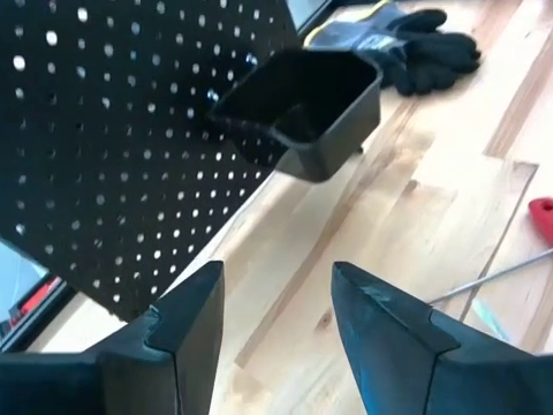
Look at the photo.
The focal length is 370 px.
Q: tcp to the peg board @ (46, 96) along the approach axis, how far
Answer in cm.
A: In the gripper's forward direction, the gap from the tips to the peg board measures 15.2 centimeters.
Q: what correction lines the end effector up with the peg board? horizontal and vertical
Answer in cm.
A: In the wrist camera view, aligning the jaws with the peg board takes a move of 13.8 centimeters to the left and 4.3 centimeters up.
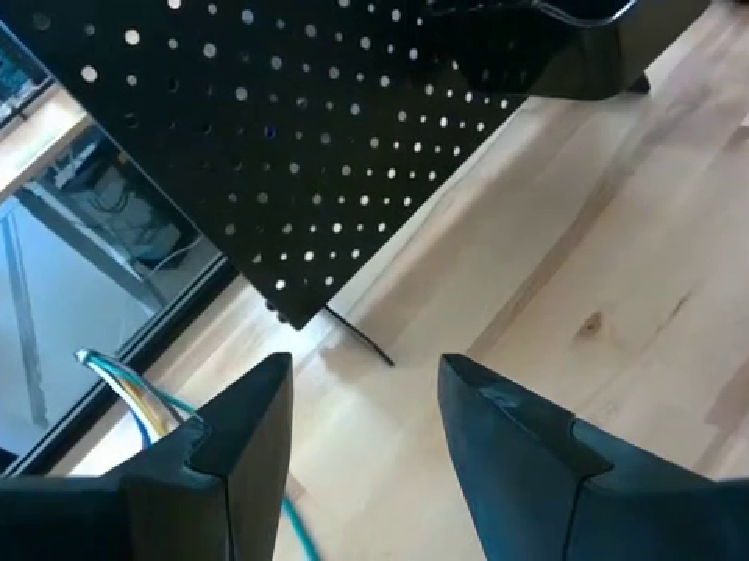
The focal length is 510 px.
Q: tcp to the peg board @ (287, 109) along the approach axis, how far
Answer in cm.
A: In the gripper's forward direction, the gap from the tips to the peg board @ (287, 109) measures 19.2 centimeters.
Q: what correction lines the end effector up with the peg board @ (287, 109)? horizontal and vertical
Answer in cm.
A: In the wrist camera view, aligning the jaws with the peg board @ (287, 109) takes a move of 2.9 centimeters to the left and 5.2 centimeters up.
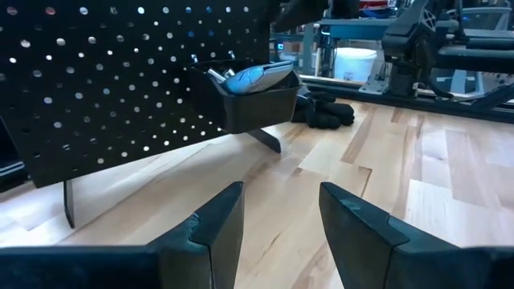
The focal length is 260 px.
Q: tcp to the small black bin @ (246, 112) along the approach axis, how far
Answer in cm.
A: In the gripper's forward direction, the gap from the tips to the small black bin measures 13.6 centimeters.
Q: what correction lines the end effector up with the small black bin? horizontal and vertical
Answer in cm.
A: In the wrist camera view, aligning the jaws with the small black bin takes a move of 2.2 centimeters to the left and 0.4 centimeters up.
